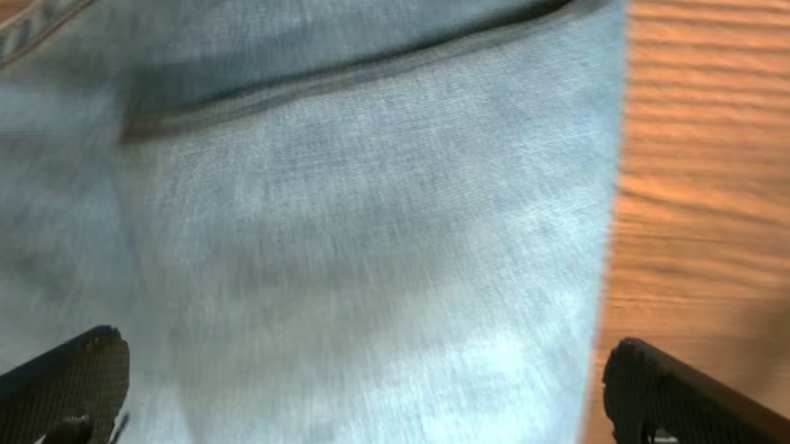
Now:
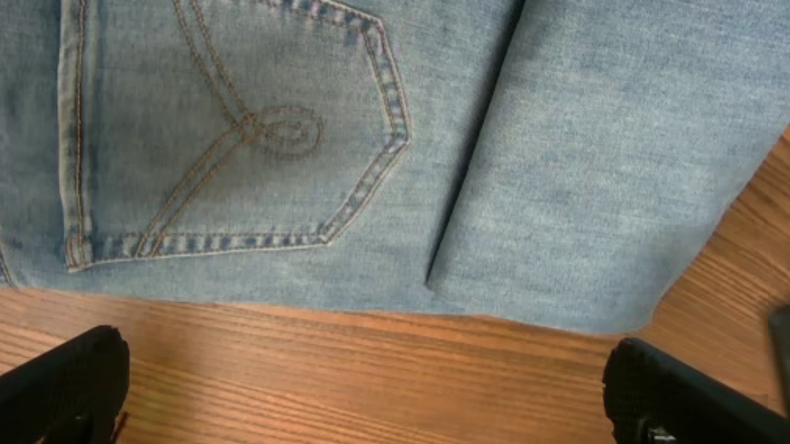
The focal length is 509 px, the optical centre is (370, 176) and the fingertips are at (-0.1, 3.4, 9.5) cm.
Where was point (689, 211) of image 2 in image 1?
[524, 393]
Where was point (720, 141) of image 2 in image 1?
[513, 297]
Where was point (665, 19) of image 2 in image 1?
[326, 193]
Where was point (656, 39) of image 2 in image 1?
[333, 219]
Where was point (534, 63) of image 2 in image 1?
[169, 318]
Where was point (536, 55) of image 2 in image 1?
[165, 309]
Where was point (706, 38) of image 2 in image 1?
[404, 192]
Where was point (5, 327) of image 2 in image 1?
out of view
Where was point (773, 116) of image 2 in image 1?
[576, 235]
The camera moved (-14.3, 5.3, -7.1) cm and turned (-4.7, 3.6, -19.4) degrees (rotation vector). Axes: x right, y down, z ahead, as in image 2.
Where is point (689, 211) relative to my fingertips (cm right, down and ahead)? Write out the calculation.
Match in image 1: (524, 393)
Lens distortion: small
Without the rotation = (524, 393) rotated by (4.7, -3.6, 19.4) degrees = (416, 375)
Parallax in x = 416 − 689 = -273 px
Pixels from centre = 416 − 370 = 46 px
Depth = (focal length × move right − pixels from centre × move ahead) / parallax = (509 × (-14.3) − 46 × (-7.1)) / (-273) = (-7278.7 − (-326.6)) / (-273) = -6952.1 / (-273) = 25.5 cm
Right of the camera = (x − centre x) × depth / focal length = (689 − 370) × 25.5 / 509 = 16.0 cm
Down from the camera = (y − centre y) × depth / focal length = (211 − 176) × 25.5 / 509 = 1.8 cm
Offset = (right, down, depth) − fingertips = (16.0, 1.8, 25.5) − (-0.1, 3.4, 9.5) = (16.1, -1.6, 16.0) cm
Between the fingers? no
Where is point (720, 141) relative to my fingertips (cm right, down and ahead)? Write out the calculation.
Match in image 1: (513, 297)
Lens distortion: small
Without the rotation = (513, 297) rotated by (4.7, -3.6, 19.4) degrees = (438, 287)
Parallax in x = 438 − 720 = -282 px
Pixels from centre = 438 − 370 = 68 px
Depth = (focal length × move right − pixels from centre × move ahead) / parallax = (509 × (-14.3) − 68 × (-7.1)) / (-282) = (-7278.7 − (-482.8)) / (-282) = -6795.9 / (-282) = 24.1 cm
Right of the camera ≈ 16.8 cm
Down from the camera ≈ -1.7 cm
Offset = (right, down, depth) − fingertips = (16.8, -1.7, 24.1) − (-0.1, 3.4, 9.5) = (16.9, -5.1, 14.6) cm
Between the fingers? no
